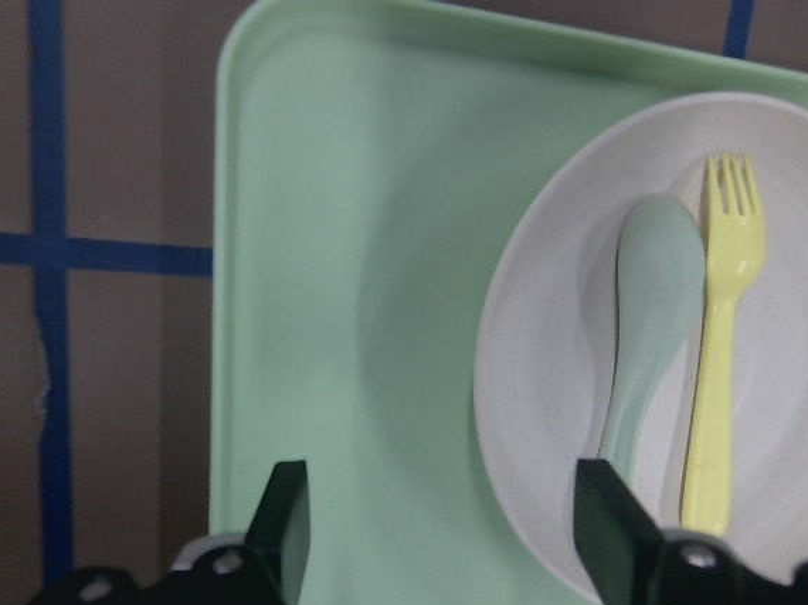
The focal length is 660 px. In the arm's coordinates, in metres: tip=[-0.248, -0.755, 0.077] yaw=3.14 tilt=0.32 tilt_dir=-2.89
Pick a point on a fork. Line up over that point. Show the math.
Fork: at (737, 227)
Where the gripper would land: (372, 430)
Offset right in the picture ≈ 0.133 m
Offset up in the picture ≈ 0.066 m
Picture right, in the arm's axes = (cos(yaw), sin(yaw)) = (cos(3.14), sin(3.14)) = (-1.000, 0.002)
Picture up, in the arm's axes = (-sin(yaw), cos(yaw)) = (-0.002, -1.000)
Move = offset right × picture right + offset up × picture up = 0.133 × (-1.000, 0.002) + 0.066 × (-0.002, -1.000) = (-0.133, -0.066) m
Goal = tip + move = (-0.248, -0.755) + (-0.133, -0.066) = (-0.381, -0.821) m
Distance to move = √((-0.133)² + (-0.066)²) = 0.148 m
Lined up to begin with (within 0.02 m)? 0.148 ≥ 0.02, so no
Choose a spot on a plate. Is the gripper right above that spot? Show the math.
Plate: at (545, 357)
Where the gripper would land: (372, 430)
Offset right in the picture ≈ 0.063 m
Offset up in the picture ≈ 0.021 m
Picture right, in the arm's axes = (cos(yaw), sin(yaw)) = (cos(3.14), sin(3.14)) = (-1.000, 0.002)
Picture up, in the arm's axes = (-sin(yaw), cos(yaw)) = (-0.002, -1.000)
Move = offset right × picture right + offset up × picture up = 0.063 × (-1.000, 0.002) + 0.021 × (-0.002, -1.000) = (-0.063, -0.021) m
Goal = tip + move = (-0.248, -0.755) + (-0.063, -0.021) = (-0.311, -0.776) m
Distance to move = √((-0.063)² + (-0.021)²) = 0.066 m
Lined up (within 0.02 m)? 0.066 ≥ 0.02, so no
